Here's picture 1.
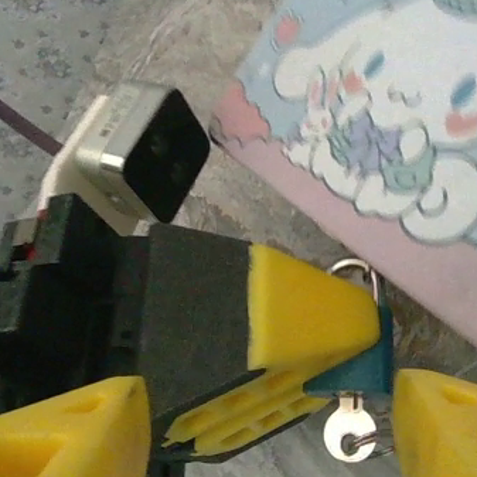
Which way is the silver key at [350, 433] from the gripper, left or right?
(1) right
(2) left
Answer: (1) right
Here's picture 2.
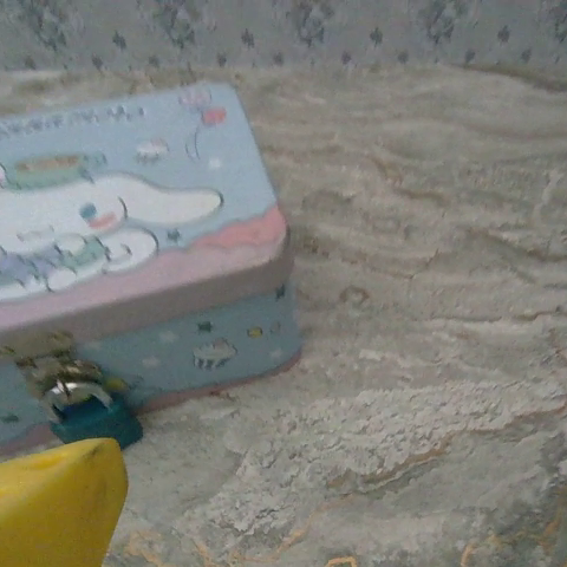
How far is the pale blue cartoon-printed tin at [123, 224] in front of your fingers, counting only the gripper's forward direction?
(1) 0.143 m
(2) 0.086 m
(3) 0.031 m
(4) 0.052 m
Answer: (2) 0.086 m
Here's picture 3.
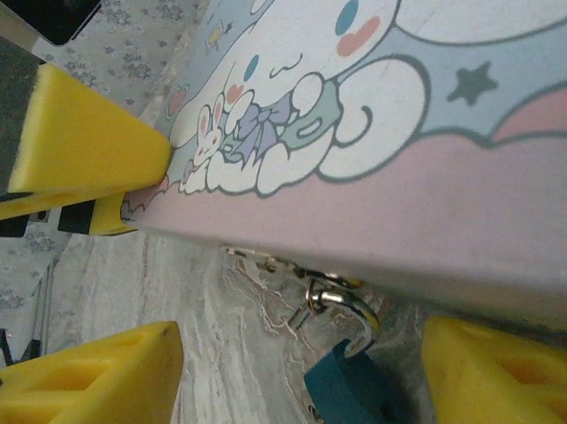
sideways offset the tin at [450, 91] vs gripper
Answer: right 0.017 m
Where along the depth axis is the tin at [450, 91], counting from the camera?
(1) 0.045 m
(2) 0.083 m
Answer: (1) 0.045 m
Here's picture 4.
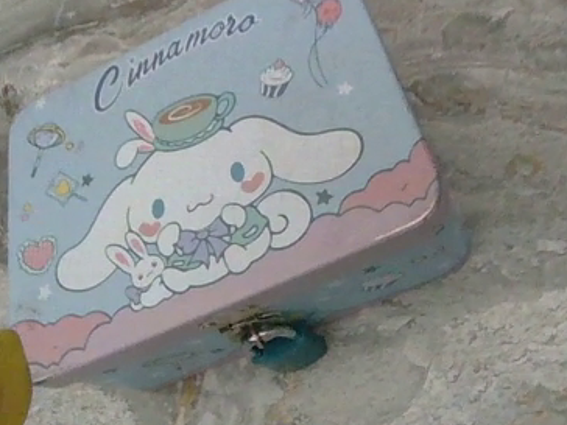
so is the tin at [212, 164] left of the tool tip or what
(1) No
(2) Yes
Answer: (2) Yes
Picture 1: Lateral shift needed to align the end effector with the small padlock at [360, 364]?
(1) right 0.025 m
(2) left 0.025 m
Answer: (1) right 0.025 m
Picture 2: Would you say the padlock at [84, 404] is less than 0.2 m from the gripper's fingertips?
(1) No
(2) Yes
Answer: (2) Yes
